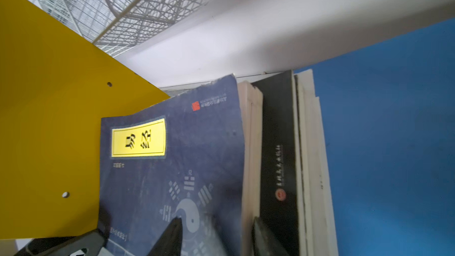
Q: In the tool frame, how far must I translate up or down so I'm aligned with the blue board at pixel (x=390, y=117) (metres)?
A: It's 0.034 metres up.
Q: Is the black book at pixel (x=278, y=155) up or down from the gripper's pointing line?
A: Move up.
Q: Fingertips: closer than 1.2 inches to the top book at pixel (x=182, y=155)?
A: No.
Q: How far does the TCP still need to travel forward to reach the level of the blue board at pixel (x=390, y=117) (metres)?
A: 0.067 metres in the pointing direction.
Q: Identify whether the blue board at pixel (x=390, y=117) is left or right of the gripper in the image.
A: The blue board at pixel (x=390, y=117)? right.
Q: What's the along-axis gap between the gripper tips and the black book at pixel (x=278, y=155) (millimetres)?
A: Estimated 30 millimetres.
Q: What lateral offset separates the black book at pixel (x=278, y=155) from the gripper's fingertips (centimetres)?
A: Close to 4.2 centimetres right.
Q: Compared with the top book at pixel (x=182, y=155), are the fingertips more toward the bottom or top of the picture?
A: The fingertips are closer to the bottom edge than the top book at pixel (x=182, y=155).
